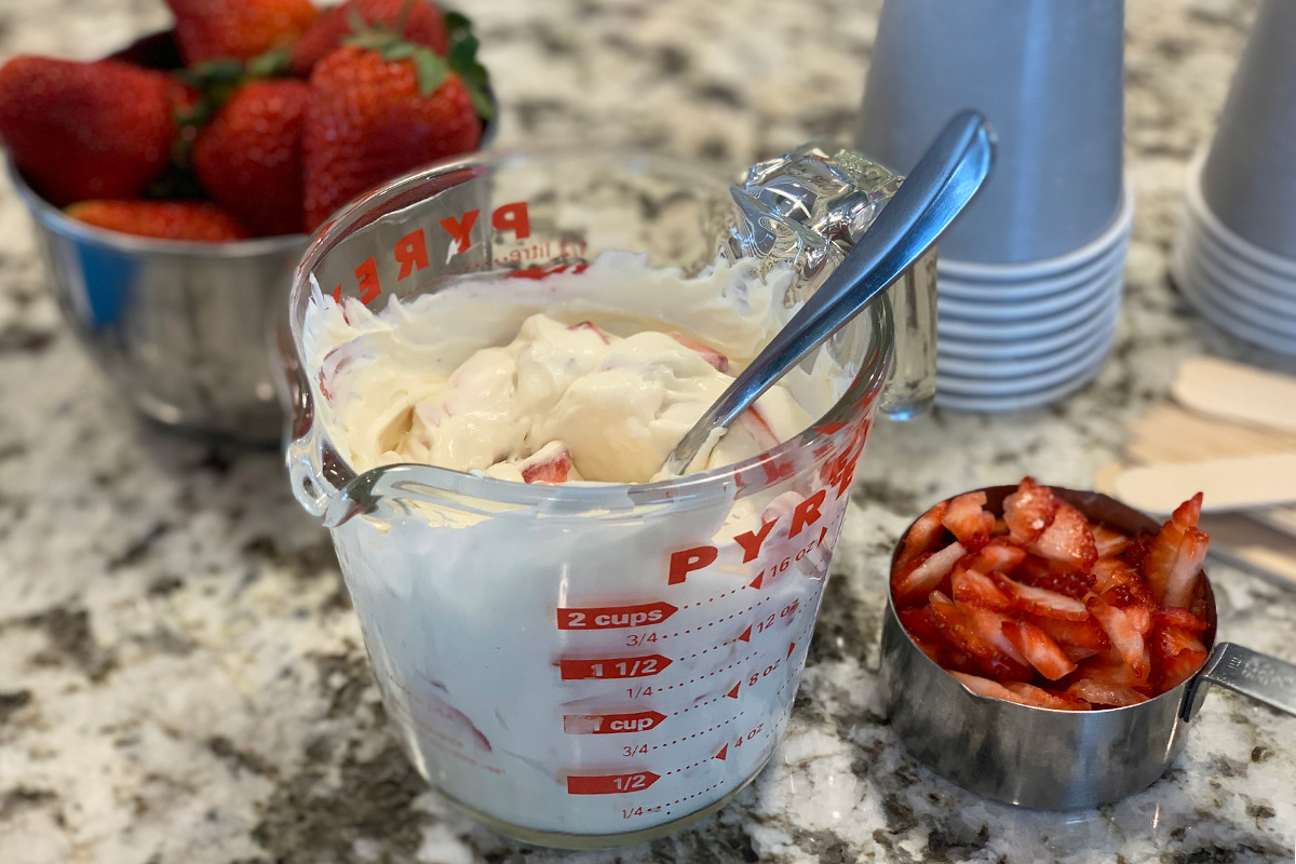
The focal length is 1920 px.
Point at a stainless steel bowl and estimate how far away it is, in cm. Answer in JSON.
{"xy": [176, 309], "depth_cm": 47.8}
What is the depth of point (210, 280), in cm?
47.2
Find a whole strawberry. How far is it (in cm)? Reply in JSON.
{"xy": [162, 219], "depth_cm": 49.2}
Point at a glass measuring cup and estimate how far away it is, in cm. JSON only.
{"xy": [588, 578], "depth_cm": 36.1}
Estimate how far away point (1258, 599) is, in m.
0.47
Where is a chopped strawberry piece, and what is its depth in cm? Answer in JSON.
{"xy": [1177, 556], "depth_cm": 41.3}
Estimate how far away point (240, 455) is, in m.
0.52
